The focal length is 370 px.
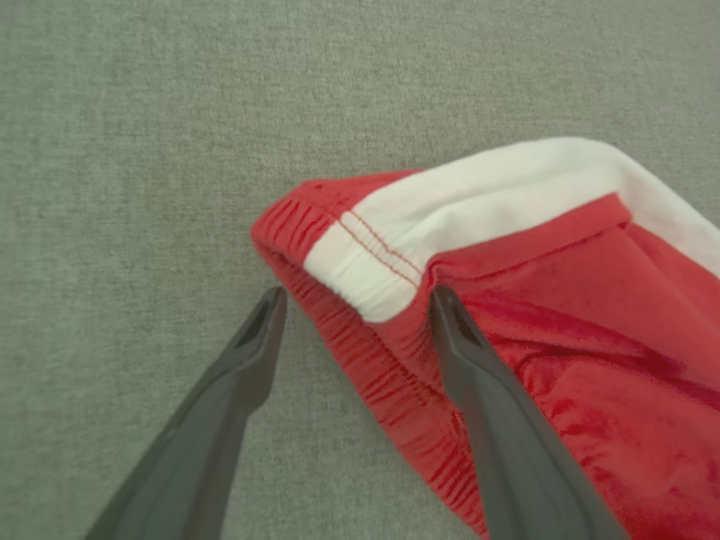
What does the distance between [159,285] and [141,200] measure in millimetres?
24

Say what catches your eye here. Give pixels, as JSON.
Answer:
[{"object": "waistband", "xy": [394, 367]}]

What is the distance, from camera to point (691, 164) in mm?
144

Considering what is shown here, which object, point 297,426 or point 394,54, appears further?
point 394,54

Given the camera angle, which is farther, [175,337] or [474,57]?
[474,57]

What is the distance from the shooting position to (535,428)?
62mm

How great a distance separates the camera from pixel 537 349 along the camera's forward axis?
0.372 ft

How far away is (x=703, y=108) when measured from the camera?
151 mm

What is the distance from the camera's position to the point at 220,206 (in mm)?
100

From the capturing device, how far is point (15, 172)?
0.299 ft

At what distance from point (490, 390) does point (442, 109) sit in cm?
9.2

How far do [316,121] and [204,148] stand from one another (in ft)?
0.11

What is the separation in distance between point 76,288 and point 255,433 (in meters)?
0.06

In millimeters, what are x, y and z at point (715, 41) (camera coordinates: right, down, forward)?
(167, -107, 160)

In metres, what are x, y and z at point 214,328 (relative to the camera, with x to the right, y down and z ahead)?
(-0.039, 0.015, 0.097)

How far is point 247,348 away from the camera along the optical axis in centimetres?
7.9

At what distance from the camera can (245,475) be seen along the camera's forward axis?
95 mm
